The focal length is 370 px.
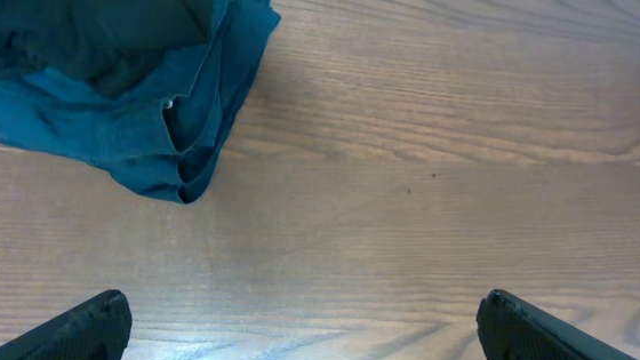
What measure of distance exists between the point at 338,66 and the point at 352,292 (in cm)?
26.1

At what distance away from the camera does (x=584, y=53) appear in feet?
1.803

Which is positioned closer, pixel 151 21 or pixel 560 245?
pixel 151 21

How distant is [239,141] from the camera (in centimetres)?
39.9

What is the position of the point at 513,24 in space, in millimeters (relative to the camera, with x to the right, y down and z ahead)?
(275, -221, 533)

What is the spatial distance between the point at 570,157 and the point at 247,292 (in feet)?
1.458

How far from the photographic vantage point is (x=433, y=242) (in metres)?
0.421

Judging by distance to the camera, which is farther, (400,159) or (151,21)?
(400,159)

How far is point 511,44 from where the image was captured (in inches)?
20.58

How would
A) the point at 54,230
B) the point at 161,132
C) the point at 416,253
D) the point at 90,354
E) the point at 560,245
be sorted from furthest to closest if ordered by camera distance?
the point at 560,245 → the point at 416,253 → the point at 54,230 → the point at 161,132 → the point at 90,354

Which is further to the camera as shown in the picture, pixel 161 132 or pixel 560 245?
pixel 560 245

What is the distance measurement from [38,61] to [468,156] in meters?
0.446

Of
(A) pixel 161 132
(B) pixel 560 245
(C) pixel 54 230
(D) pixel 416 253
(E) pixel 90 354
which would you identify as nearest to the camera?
(E) pixel 90 354

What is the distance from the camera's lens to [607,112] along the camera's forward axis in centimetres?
53.1

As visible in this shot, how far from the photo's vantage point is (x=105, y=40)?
282mm

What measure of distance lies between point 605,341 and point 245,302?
1.369 feet

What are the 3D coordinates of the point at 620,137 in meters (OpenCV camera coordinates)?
(0.415, -0.059, 0.524)

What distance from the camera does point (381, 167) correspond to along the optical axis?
43.0 cm

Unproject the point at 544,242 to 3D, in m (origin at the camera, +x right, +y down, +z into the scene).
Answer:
(0.270, 0.076, 0.454)

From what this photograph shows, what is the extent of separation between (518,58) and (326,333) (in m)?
0.443

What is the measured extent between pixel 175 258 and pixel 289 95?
215 millimetres

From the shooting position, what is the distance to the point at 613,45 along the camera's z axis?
0.568 m

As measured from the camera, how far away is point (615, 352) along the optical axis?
2.53 inches
